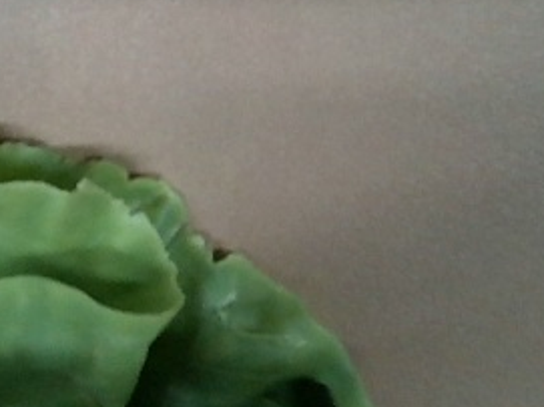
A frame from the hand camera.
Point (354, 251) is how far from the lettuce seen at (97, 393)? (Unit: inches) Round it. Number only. 2
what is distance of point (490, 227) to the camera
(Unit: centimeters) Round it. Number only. 14
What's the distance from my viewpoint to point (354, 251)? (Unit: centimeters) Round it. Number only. 14
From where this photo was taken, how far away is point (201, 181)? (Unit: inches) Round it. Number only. 5
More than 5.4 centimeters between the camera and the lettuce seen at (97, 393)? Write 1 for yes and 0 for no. 1
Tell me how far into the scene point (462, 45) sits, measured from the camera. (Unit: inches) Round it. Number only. 5
